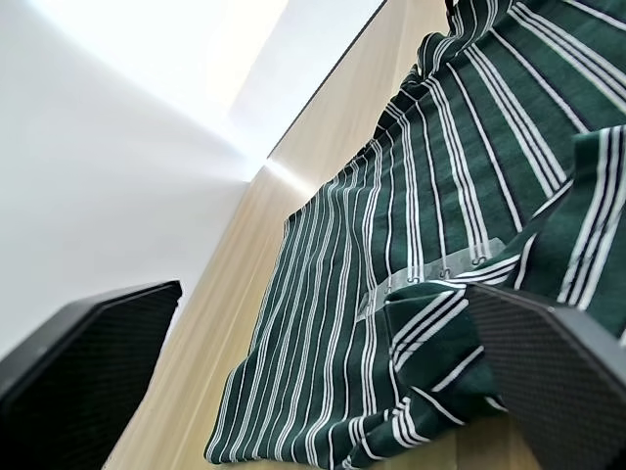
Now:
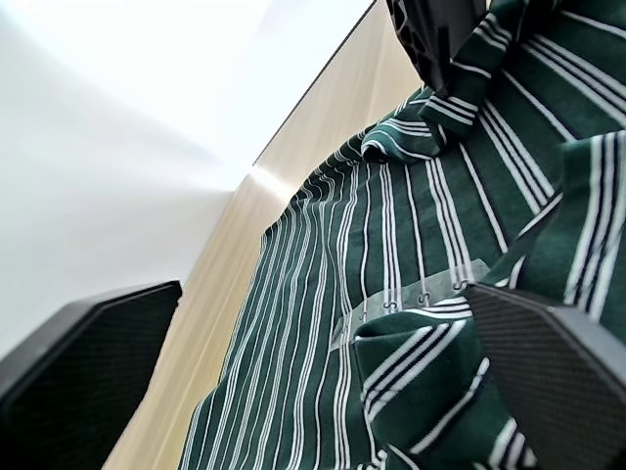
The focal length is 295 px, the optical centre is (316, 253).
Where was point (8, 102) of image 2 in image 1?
[35, 94]
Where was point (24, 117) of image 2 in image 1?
[52, 109]
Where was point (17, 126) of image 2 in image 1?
[44, 118]
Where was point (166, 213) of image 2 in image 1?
[186, 203]
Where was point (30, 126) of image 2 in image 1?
[57, 118]
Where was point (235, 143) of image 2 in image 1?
[251, 134]
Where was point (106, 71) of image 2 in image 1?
[127, 64]
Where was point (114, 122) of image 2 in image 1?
[136, 114]
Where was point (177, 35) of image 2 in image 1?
[196, 28]
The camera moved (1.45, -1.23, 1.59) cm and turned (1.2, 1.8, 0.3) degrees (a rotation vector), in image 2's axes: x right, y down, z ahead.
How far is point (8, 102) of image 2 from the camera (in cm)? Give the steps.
In image 1: (35, 94)
Lens distortion: too large to triangulate
Depth ≈ 57.7 cm
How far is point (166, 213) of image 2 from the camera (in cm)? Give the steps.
In image 1: (186, 203)
Lens distortion: small
With the camera's turn undone = (186, 203) rotated by (-1.2, -1.8, -0.3) degrees = (175, 209)
Shift in x = 175 - 166 = 9 px, too small to triangulate
Depth ≈ 74.5 cm
